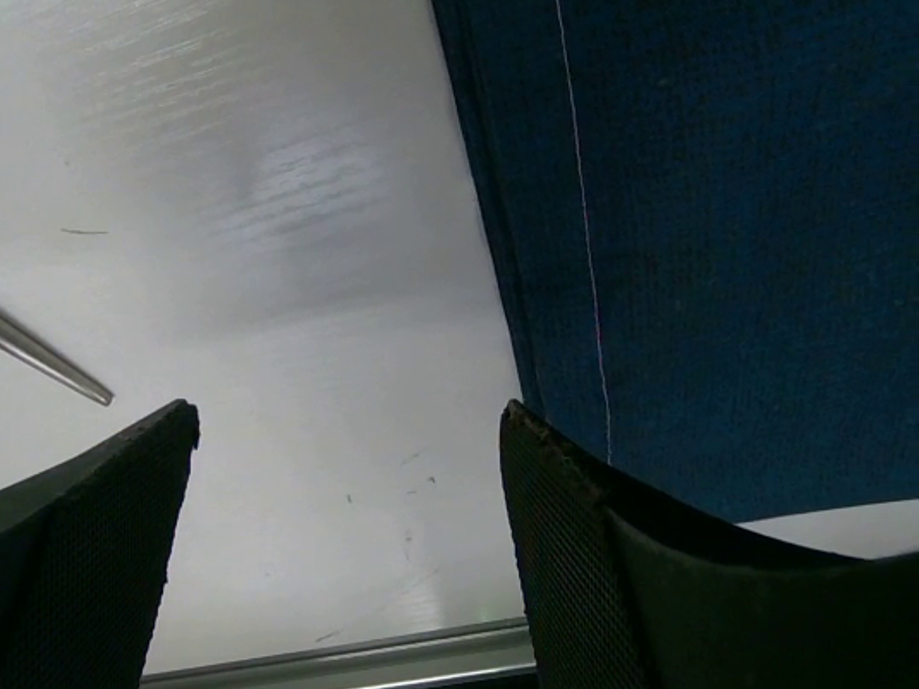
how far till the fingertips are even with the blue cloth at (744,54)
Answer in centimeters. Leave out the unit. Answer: 5.6
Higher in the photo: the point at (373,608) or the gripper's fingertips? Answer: the gripper's fingertips
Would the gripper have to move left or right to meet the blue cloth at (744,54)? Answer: right
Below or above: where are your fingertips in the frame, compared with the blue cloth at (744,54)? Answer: below
